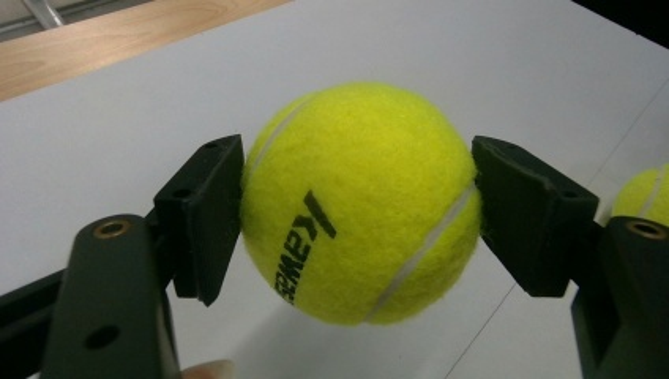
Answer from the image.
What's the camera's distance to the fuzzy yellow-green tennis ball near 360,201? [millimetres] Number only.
61
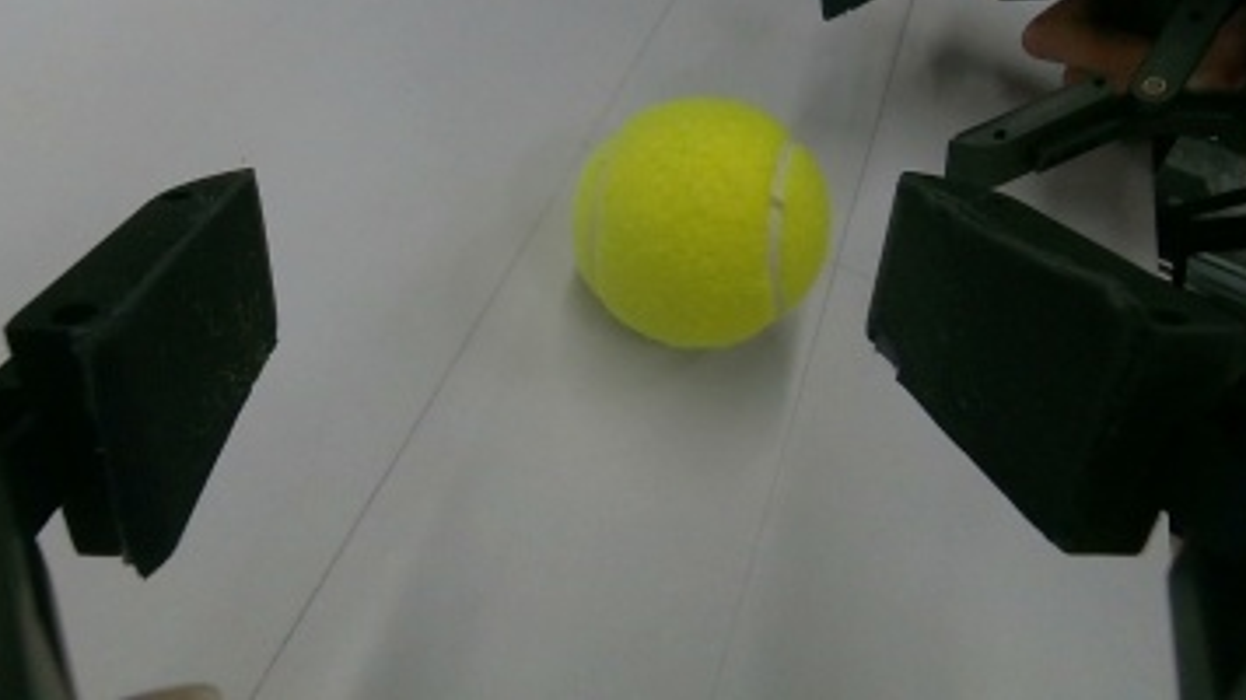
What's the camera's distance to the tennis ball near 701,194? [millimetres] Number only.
175
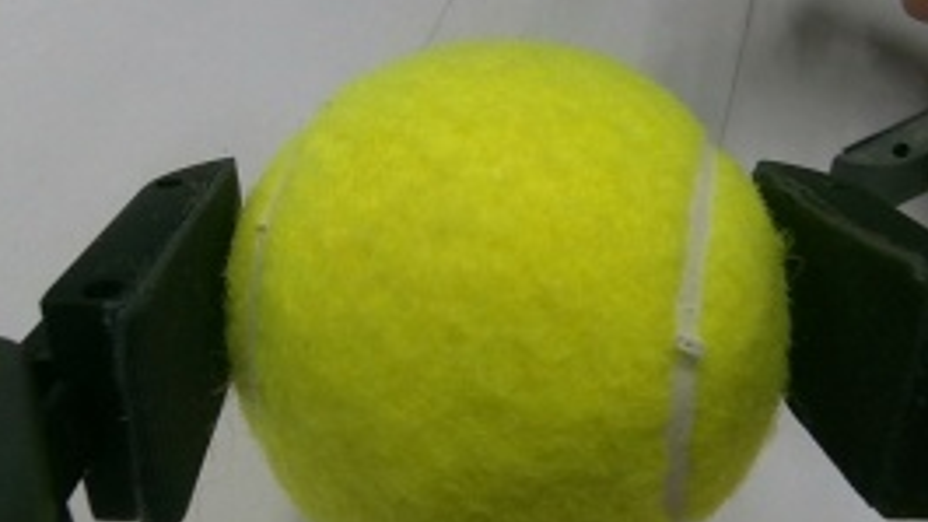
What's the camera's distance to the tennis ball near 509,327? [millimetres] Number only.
59
